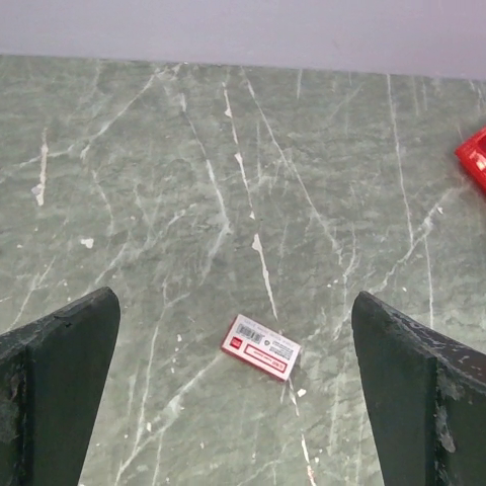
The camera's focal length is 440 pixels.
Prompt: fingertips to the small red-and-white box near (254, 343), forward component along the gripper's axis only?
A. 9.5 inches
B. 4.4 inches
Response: B

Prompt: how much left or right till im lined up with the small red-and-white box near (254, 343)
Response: right 0.3 inches

